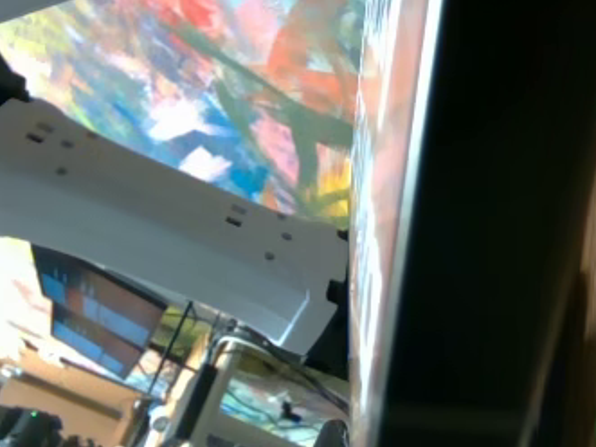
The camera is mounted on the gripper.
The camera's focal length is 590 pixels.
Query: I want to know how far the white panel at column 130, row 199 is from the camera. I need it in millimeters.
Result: approximately 298 millimeters
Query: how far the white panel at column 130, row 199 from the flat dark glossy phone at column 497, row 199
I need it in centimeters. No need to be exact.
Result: approximately 27 centimeters
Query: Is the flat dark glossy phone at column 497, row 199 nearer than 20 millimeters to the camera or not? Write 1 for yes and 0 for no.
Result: 0
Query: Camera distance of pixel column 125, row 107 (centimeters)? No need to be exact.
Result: approximately 125 centimeters
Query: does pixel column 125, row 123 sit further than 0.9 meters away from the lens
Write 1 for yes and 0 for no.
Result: 1
